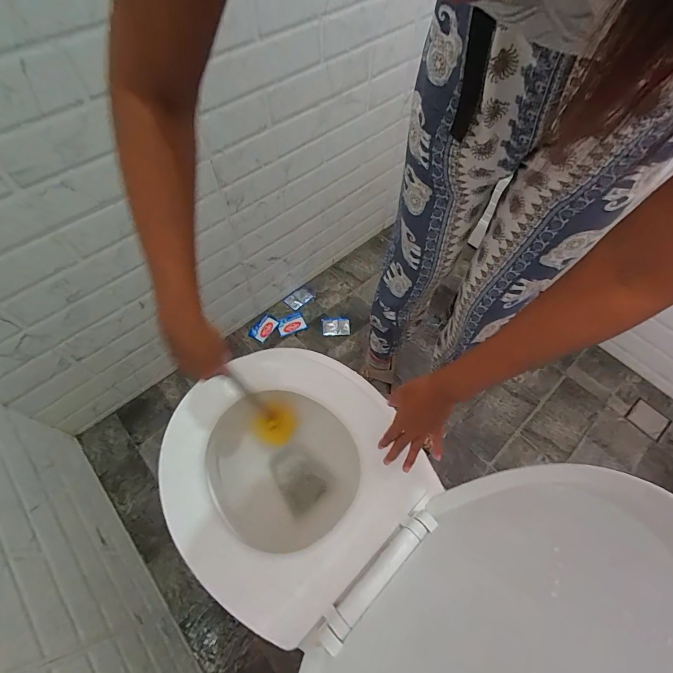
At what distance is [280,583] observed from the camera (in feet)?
1.579

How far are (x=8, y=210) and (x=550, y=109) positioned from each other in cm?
72.6

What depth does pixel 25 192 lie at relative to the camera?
1.735 ft

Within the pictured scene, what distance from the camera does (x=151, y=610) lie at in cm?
70.1

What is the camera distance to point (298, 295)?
1.200 metres

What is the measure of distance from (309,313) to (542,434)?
773 mm

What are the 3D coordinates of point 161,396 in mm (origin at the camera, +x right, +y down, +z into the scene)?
(-493, 170, 1011)

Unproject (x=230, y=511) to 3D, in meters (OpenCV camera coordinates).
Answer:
(-0.184, 0.305, 0.623)

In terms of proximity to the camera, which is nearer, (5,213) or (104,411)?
(5,213)

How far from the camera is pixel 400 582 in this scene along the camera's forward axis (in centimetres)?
44.9

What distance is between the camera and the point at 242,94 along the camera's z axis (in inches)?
25.67

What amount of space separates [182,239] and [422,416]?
0.350 metres

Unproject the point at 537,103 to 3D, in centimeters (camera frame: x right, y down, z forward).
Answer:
(20.4, -23.7, 36.4)

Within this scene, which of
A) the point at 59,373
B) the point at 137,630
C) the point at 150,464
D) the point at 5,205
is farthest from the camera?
the point at 150,464

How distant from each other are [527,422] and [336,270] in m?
0.765

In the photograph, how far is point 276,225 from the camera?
948 mm

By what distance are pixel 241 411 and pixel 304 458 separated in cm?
21.4

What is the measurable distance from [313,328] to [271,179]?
1.550ft

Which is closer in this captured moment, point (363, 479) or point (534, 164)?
point (534, 164)

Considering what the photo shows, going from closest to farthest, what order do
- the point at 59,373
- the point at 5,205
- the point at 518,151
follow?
1. the point at 518,151
2. the point at 5,205
3. the point at 59,373

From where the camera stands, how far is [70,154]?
1.775ft

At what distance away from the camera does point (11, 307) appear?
2.023ft

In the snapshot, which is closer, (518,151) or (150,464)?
(518,151)
